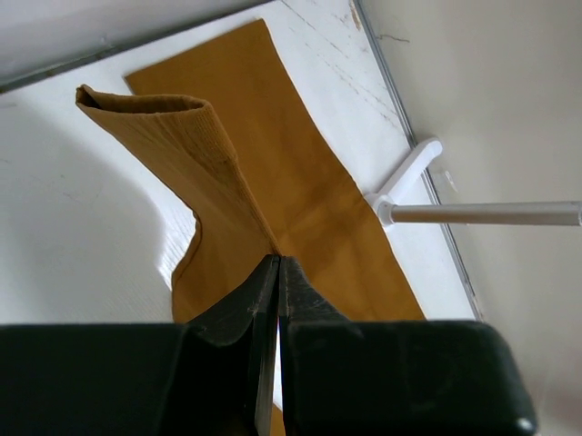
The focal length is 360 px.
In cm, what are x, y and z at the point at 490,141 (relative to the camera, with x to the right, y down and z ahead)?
(29.4, -12.2, 52.7)

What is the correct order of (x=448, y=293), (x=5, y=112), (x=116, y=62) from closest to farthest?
(x=5, y=112) < (x=116, y=62) < (x=448, y=293)

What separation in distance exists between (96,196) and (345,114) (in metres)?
0.332

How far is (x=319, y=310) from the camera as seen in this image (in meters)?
0.086

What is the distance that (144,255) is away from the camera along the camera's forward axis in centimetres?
34.0

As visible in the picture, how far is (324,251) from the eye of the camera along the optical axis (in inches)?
17.79

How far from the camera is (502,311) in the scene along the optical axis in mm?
702

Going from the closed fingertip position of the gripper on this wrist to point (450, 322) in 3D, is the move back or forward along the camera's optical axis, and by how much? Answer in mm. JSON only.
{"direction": "back", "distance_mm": 115}

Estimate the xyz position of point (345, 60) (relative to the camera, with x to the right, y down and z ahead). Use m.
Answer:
(0.072, -0.229, 0.497)

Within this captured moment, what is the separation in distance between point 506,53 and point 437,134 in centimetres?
15.5

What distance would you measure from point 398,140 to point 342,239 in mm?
210

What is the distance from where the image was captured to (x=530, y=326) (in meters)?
0.677

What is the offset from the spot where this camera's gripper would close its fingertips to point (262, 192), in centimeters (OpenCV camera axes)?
(-3.0, -5.2, 26.4)

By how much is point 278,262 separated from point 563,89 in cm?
48.4

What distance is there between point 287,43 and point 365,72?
0.139m

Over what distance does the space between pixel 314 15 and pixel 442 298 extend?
0.504 metres

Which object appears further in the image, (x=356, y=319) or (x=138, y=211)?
(x=356, y=319)

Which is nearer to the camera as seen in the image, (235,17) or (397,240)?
(235,17)

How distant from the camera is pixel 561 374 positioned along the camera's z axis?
0.696 meters

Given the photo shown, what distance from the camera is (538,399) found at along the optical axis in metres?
0.781

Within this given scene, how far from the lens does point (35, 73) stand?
0.303 m

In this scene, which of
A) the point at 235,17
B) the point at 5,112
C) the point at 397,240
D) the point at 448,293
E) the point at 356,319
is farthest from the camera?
the point at 448,293

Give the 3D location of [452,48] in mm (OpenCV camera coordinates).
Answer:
(219, -242, 487)

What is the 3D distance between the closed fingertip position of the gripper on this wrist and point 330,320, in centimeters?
7.2

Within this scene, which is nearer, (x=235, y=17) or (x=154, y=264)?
(x=154, y=264)

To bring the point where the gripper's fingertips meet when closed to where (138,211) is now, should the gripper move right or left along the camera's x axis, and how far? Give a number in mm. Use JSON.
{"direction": "left", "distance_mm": 142}

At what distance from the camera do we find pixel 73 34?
0.313m
